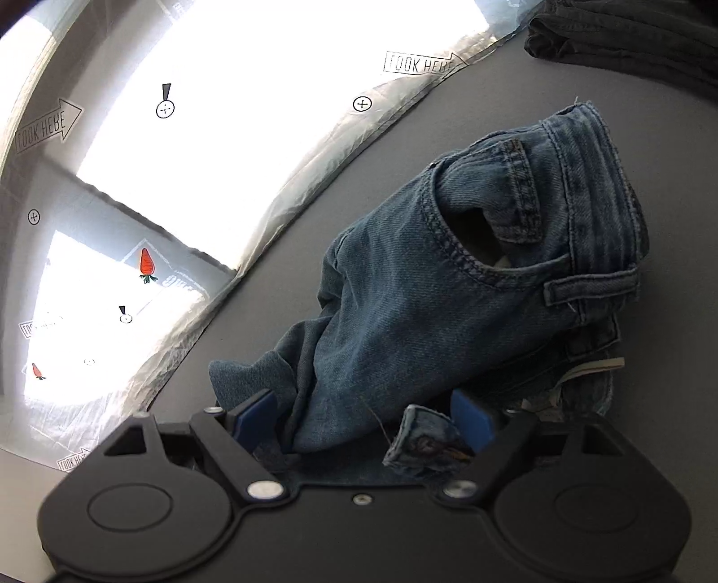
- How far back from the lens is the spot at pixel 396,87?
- Its depth is about 16.2 inches.
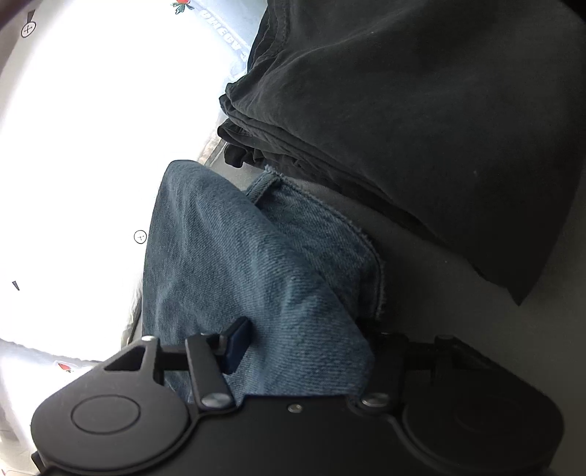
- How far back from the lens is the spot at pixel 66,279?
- Its depth is about 13.5 inches.
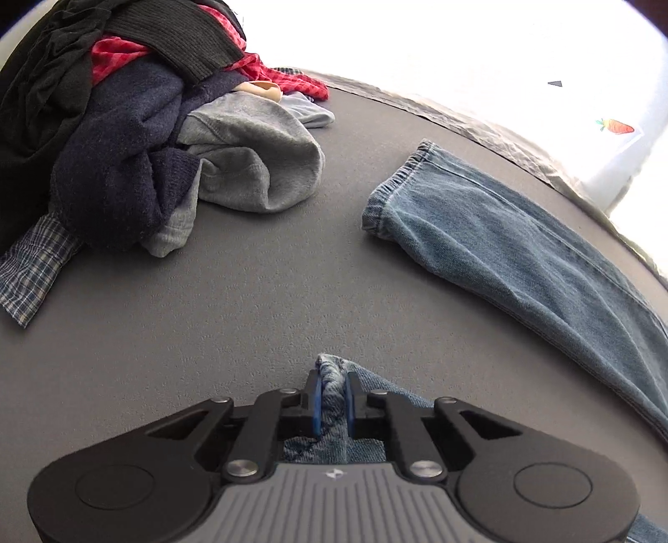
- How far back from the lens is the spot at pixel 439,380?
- Its depth is about 7.3 inches.
